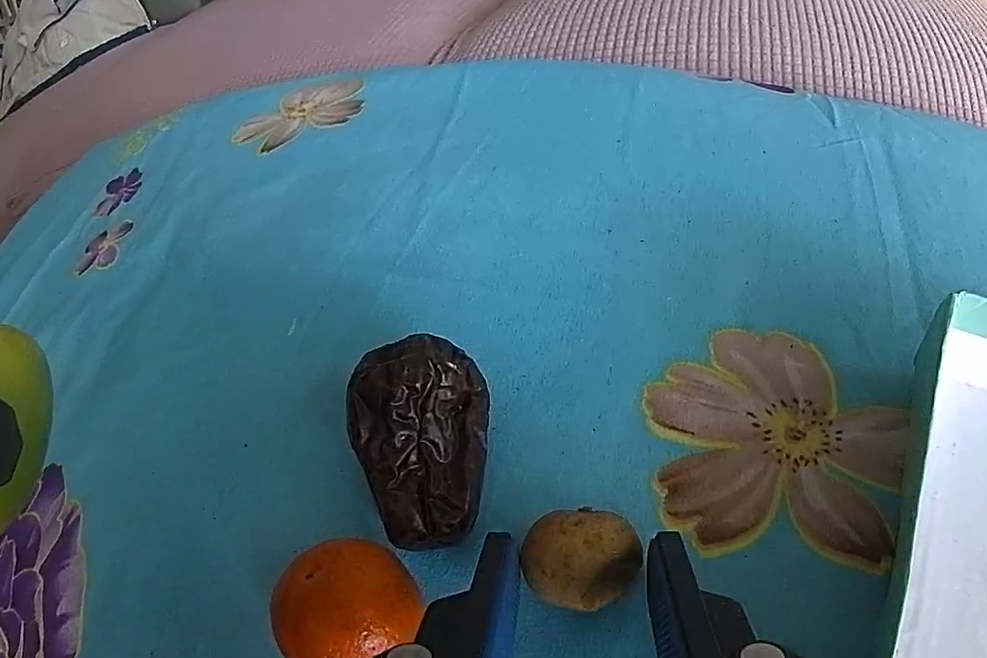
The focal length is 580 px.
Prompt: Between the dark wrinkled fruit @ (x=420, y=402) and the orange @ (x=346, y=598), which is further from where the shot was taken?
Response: the dark wrinkled fruit

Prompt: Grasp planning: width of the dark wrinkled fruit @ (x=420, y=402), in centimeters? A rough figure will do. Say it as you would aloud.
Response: three centimetres

